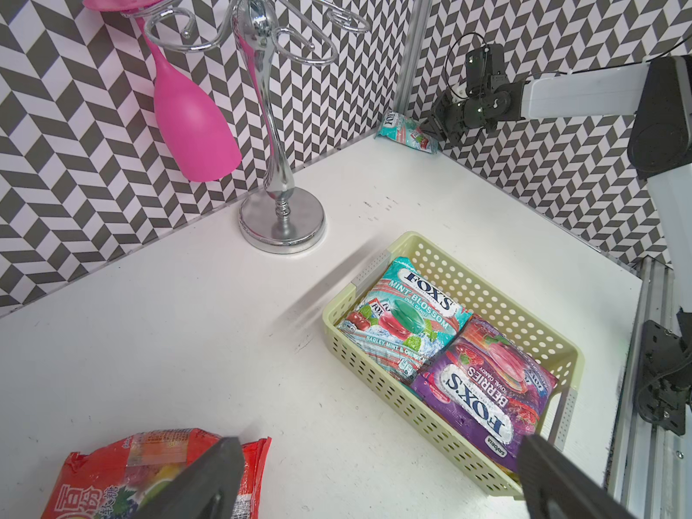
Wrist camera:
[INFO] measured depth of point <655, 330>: 479 millimetres
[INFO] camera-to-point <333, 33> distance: 547 millimetres
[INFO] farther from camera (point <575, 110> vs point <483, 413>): Point <575, 110>
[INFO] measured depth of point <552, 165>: 656 millimetres
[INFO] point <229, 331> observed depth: 407 millimetres
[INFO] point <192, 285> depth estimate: 444 millimetres
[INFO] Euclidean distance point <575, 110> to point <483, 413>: 455 millimetres
